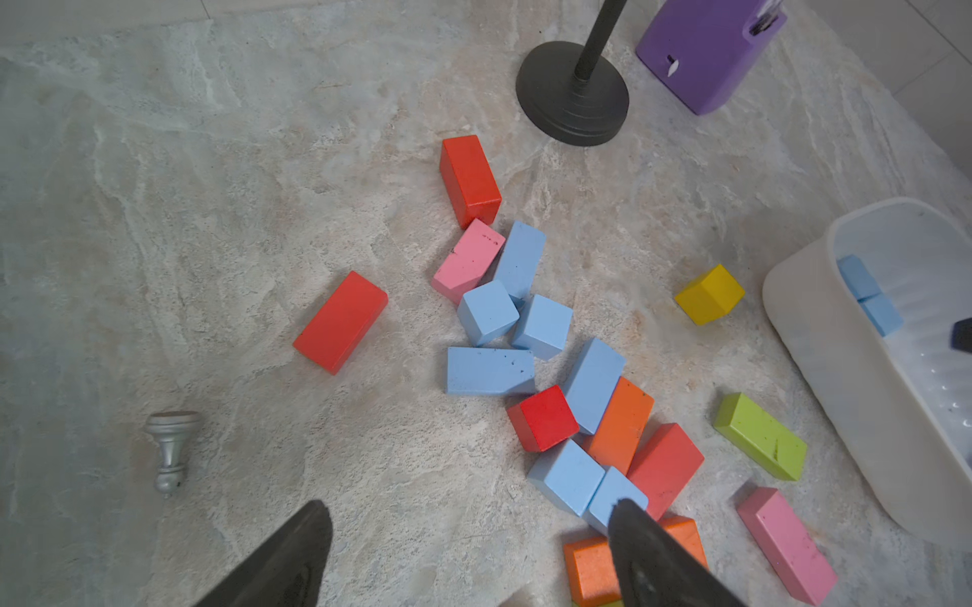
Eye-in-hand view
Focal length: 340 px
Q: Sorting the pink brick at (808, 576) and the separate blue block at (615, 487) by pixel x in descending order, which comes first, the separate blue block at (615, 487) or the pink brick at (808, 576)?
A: the pink brick
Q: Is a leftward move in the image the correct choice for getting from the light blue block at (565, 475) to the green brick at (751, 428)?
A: no
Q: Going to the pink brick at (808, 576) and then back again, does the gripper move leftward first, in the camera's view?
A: no
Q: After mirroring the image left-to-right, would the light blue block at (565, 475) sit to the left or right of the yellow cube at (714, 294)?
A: right
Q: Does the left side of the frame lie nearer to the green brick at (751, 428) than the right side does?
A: no
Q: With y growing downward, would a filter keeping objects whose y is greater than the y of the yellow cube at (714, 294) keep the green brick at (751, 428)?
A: yes
